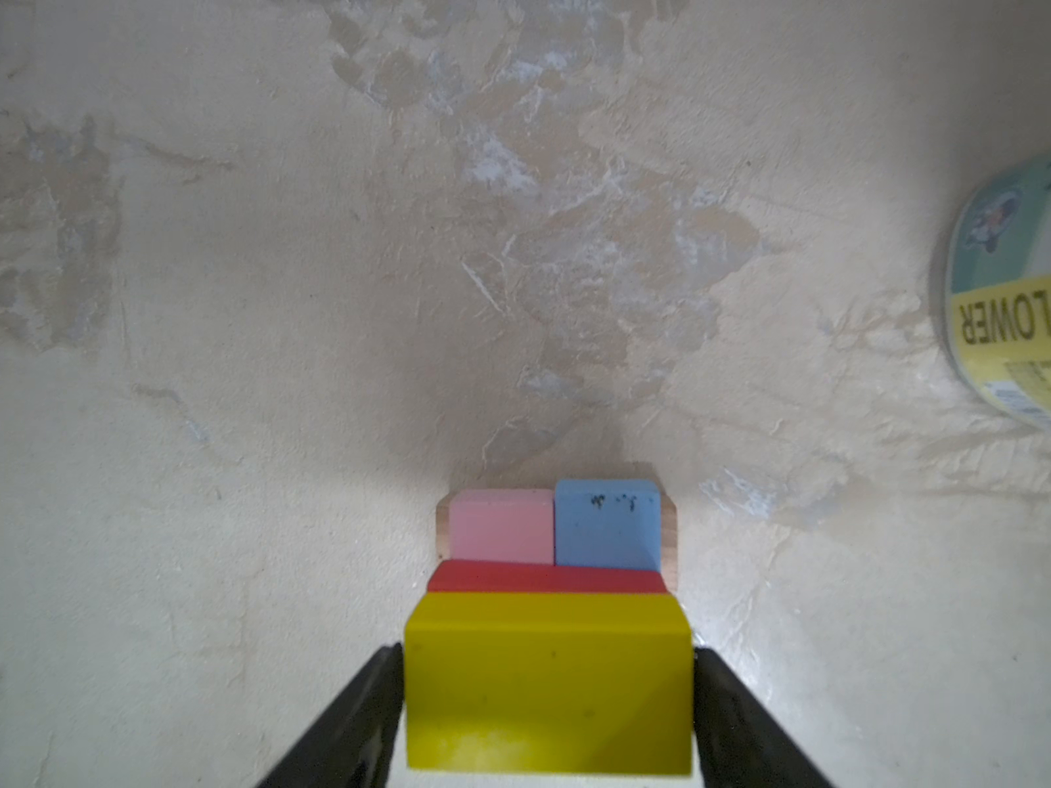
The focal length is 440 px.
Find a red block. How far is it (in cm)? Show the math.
Position in the image: (460, 576)
Edges: (432, 575), (661, 577)
Apparent size = sqrt((661 - 432)^2 + (577 - 575)^2) = 229 px
Actual size ≈ 5.9 cm
Depth = focal length * actual size / apparent size = 440 * 5.9 / 229 = 11.3 cm
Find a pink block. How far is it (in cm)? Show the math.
Position in the image: (499, 521)
Edges: (448, 526), (553, 526)
Apparent size = 553 - 448 = 105 px
Actual size ≈ 2.9 cm
Depth = focal length * actual size / apparent size = 440 * 2.9 / 105 = 12.2 cm
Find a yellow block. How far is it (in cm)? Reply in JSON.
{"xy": [547, 682], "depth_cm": 9.1}
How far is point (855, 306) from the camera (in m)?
0.144
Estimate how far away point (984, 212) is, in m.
0.131
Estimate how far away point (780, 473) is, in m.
0.146
